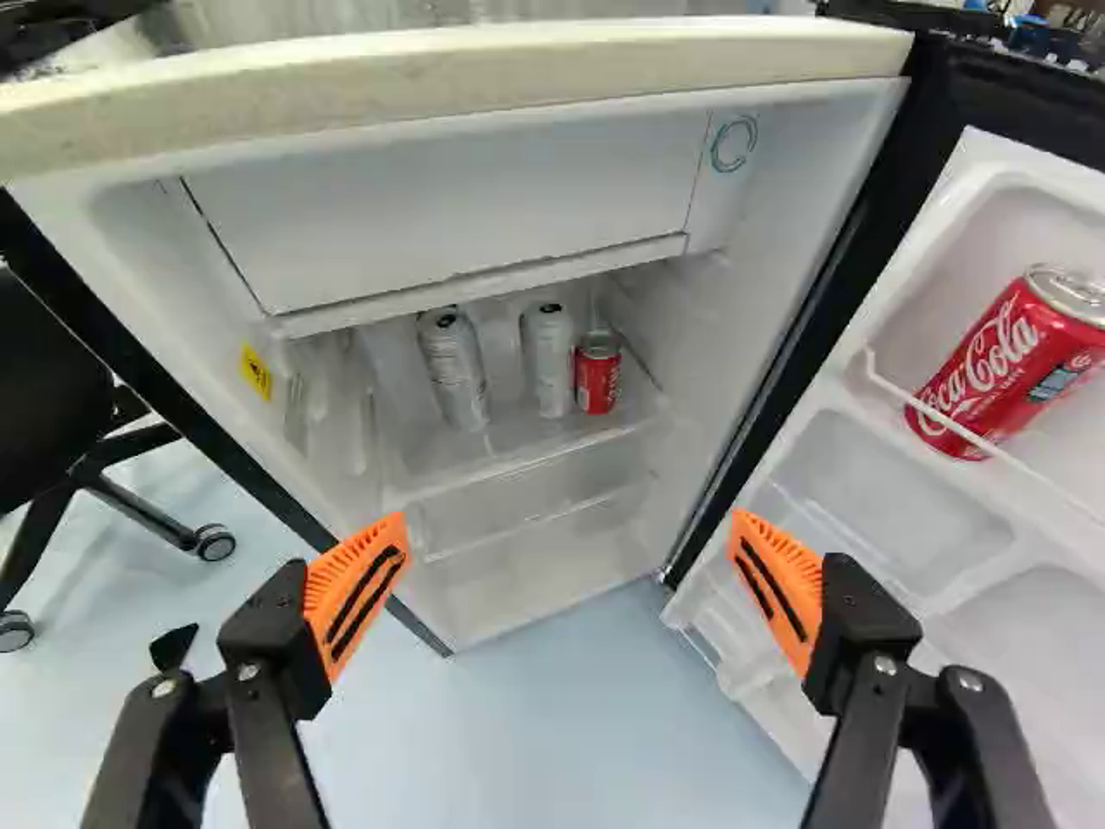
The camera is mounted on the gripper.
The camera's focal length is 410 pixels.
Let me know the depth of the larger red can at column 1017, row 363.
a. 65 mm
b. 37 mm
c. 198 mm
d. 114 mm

c. 198 mm

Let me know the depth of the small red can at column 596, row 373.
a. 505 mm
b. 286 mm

a. 505 mm

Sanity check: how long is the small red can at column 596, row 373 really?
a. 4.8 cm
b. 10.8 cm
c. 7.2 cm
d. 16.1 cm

b. 10.8 cm

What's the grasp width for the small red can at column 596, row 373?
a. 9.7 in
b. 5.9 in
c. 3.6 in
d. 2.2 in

d. 2.2 in

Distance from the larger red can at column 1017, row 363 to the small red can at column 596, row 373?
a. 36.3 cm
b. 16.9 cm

a. 36.3 cm

